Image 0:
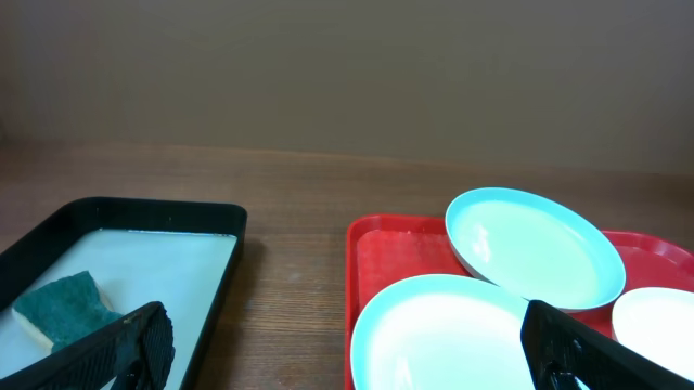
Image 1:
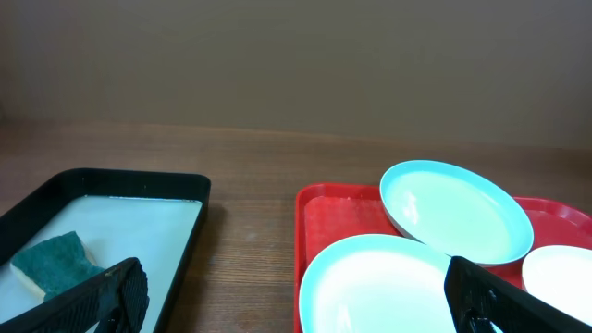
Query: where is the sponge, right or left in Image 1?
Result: Left.
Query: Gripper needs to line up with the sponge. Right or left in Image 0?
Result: Left.
